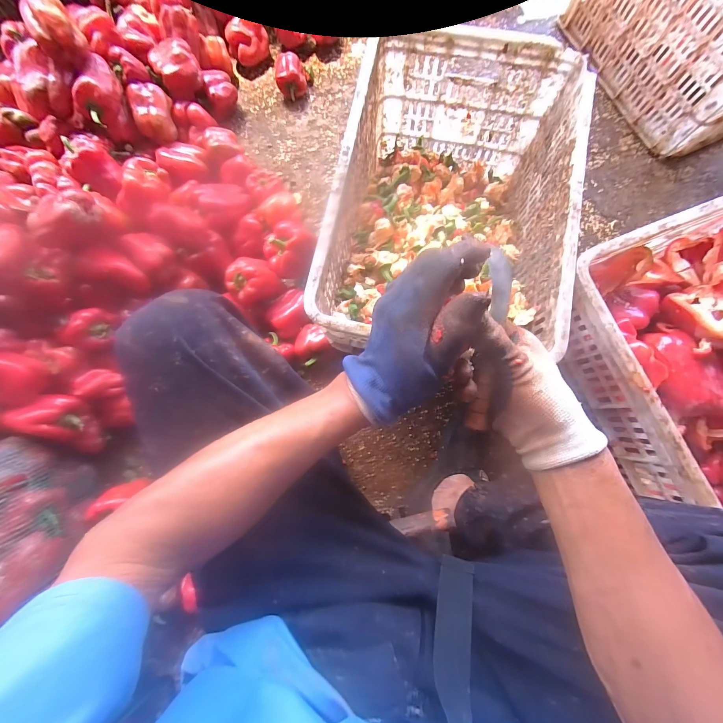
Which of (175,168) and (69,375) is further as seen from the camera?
(175,168)

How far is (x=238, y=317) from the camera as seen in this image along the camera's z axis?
0.327m

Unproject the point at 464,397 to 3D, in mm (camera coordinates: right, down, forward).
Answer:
(102, 35, 308)

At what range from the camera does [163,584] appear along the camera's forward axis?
24.9cm

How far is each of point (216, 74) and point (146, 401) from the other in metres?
0.886

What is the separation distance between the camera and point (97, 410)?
0.680 m

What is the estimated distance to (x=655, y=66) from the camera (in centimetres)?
66.6

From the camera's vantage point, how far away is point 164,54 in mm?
696

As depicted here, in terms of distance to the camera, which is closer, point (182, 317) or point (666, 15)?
point (182, 317)

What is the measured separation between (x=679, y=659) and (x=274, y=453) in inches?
12.67

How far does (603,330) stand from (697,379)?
14.8 cm

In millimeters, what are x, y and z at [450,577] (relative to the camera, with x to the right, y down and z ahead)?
(94, 226, 327)

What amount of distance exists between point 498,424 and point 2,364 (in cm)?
90.7

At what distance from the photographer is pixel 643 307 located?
461 millimetres

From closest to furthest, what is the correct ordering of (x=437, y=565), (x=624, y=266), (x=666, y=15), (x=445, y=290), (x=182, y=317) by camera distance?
(x=445, y=290), (x=182, y=317), (x=437, y=565), (x=624, y=266), (x=666, y=15)

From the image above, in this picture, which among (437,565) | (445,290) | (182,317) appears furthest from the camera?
(437,565)

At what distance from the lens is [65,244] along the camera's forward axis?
1.995 feet

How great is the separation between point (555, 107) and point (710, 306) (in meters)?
0.416

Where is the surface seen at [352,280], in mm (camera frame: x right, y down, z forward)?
(-17, -152, 582)

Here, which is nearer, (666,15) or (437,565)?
(437,565)

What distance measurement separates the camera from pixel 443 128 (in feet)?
2.125

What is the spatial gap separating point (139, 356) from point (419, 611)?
0.372 metres

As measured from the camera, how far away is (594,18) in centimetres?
72.0
